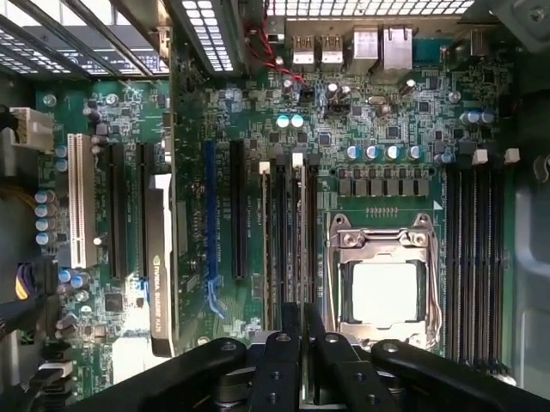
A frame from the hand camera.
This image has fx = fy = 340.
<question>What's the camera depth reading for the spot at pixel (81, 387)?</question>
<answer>Around 23.1 cm.</answer>
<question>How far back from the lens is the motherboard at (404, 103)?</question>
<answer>Somewhere near 22.4 cm.</answer>
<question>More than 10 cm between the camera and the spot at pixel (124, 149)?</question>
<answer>Yes.</answer>
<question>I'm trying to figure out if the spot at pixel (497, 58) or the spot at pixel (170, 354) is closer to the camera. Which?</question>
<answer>It's the spot at pixel (170, 354).</answer>
